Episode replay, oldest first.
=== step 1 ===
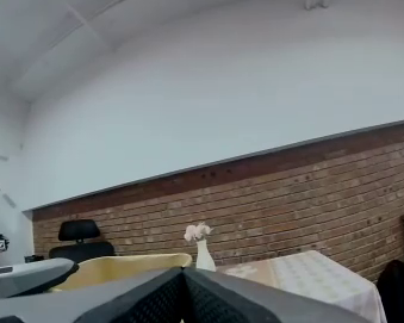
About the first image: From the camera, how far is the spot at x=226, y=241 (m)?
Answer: ~1.21 m
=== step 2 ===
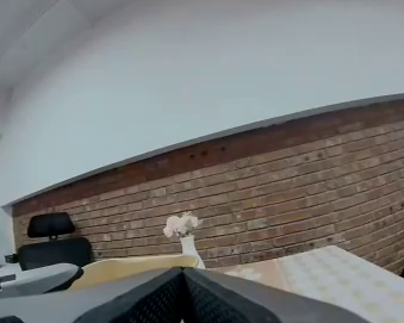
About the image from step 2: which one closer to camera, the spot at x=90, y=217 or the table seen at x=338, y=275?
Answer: the table seen at x=338, y=275
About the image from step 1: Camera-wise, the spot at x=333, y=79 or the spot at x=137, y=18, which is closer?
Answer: the spot at x=333, y=79
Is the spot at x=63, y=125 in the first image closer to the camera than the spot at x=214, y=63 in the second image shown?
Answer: no
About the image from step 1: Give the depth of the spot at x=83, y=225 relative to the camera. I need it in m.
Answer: ~1.31 m
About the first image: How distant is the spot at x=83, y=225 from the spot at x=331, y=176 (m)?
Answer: ~2.02 m
